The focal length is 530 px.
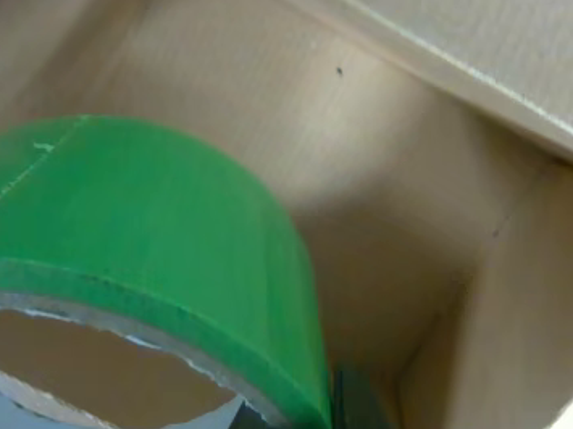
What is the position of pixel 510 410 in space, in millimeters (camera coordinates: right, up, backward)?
(71, -62, -164)

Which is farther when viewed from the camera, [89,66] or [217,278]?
[89,66]

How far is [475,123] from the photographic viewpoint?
21.8 cm

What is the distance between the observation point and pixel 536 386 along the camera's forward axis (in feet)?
0.519

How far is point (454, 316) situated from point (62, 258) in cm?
19.9

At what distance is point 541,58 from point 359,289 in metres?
0.148

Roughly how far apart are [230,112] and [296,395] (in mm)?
170

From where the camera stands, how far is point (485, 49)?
119mm

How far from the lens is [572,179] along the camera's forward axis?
7.58 inches

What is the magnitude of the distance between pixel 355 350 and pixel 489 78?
0.169 meters

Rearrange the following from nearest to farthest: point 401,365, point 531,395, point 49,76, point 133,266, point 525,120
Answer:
point 133,266
point 525,120
point 531,395
point 49,76
point 401,365

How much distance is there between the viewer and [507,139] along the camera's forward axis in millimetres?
218

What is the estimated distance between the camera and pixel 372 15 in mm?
118

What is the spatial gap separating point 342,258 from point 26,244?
18.5cm

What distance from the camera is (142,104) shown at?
0.752ft

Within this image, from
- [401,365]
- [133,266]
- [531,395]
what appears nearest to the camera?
[133,266]

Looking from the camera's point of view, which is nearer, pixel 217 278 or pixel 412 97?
pixel 217 278

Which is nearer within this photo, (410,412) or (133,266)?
(133,266)

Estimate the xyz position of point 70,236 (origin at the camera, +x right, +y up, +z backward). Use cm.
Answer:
(-2.9, -0.3, -7.1)

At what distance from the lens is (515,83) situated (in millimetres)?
119

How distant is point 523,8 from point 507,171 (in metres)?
0.115

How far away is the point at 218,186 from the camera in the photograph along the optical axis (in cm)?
9.9

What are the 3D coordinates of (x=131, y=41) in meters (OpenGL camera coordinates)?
(-0.065, 0.074, -0.222)
